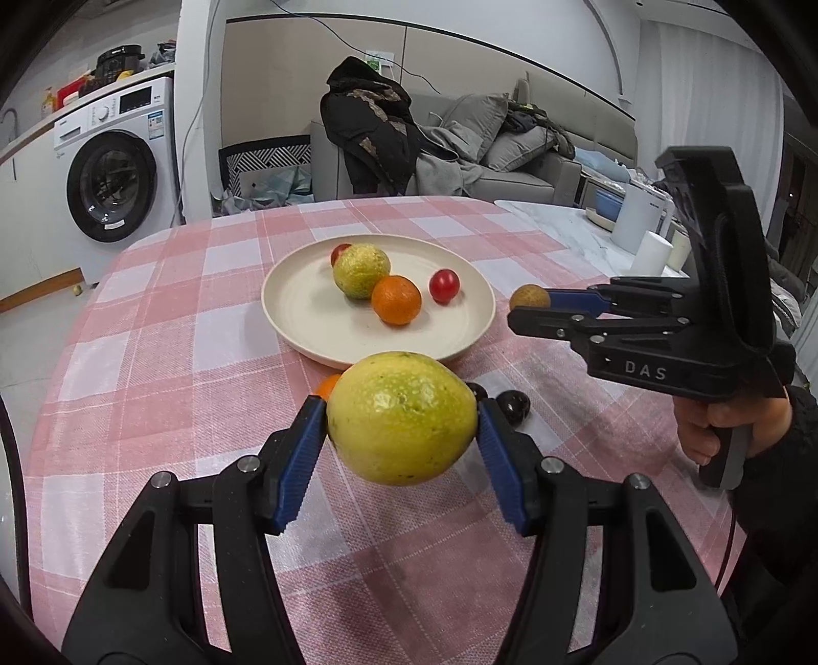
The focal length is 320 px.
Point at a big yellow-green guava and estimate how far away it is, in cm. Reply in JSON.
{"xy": [403, 417], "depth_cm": 9.1}
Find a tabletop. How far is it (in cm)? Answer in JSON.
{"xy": [154, 358], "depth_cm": 19.6}
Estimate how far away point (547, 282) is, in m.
0.352
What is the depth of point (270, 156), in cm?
152.7
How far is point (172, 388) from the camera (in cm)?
17.9
